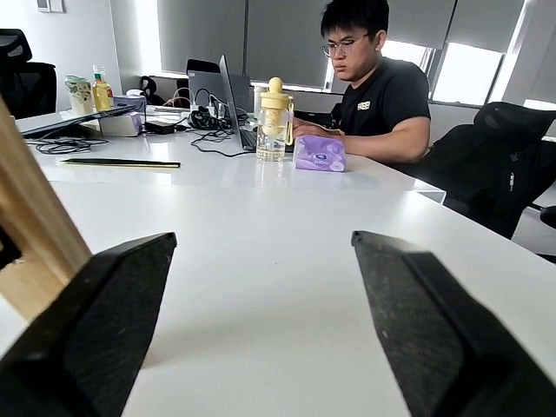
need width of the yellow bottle 8.4 cm
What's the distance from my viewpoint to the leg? 9.4 cm
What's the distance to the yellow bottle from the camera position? 62.4 cm
